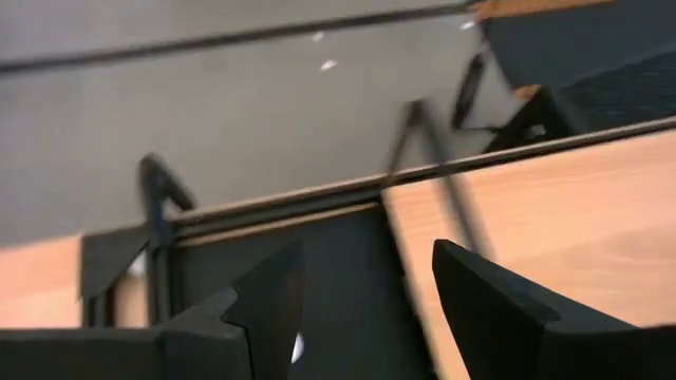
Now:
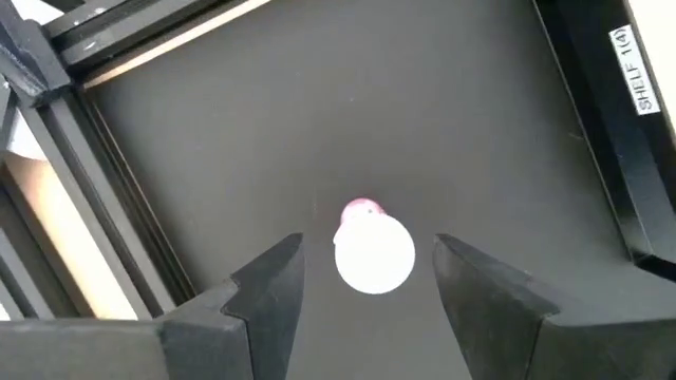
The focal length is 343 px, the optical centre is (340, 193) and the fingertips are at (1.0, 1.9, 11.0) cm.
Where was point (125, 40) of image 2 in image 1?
[207, 231]
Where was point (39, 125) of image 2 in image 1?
[150, 260]
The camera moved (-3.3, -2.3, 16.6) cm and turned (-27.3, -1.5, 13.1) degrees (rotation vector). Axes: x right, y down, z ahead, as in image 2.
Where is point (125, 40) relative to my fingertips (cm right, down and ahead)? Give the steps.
Same point in image 1: (207, 231)
Lens distortion: small
Corrected for the turn = (207, 231) rotated by (27.3, 1.5, -13.1) degrees = (205, 94)
Parallax in x = 205 − 125 = 80 px
Pixels from centre = 205 − 340 = -135 px
Depth = (focal length × move right − pixels from centre × move ahead) ÷ parallax = (343 × (-3.3) − (-135) × 16.6) ÷ 80 = (-1131.9 − (-2241)) ÷ 80 = 1109.1 ÷ 80 = 13.9 cm
Right of the camera ≈ -8.9 cm
Down from the camera ≈ -6.3 cm
From the fingertips = (right, down, depth) − fingertips = (-8.9, -6.3, 13.9) − (1.0, 1.9, 11.0) = (-9.9, -8.2, 2.9) cm
Would closing now pinch that exact spot? no
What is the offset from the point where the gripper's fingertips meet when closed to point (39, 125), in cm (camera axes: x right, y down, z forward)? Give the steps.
Same point in image 1: (150, 260)
Lens distortion: small
Corrected for the turn = (150, 260) rotated by (27.3, 1.5, -13.1) degrees = (164, 135)
Parallax in x = 164 − 39 = 125 px
Pixels from centre = 164 − 340 = -176 px
Depth = (focal length × move right − pixels from centre × move ahead) ÷ parallax = (343 × (-3.3) − (-176) × 16.6) ÷ 125 = (-1131.9 − (-2921.6)) ÷ 125 = 1789.7 ÷ 125 = 14.3 cm
Right of the camera ≈ -12.7 cm
Down from the camera ≈ -2.9 cm
From the fingertips = (right, down, depth) − fingertips = (-12.7, -2.9, 14.3) − (1.0, 1.9, 11.0) = (-13.7, -4.8, 3.3) cm
Would closing now pinch that exact spot? no
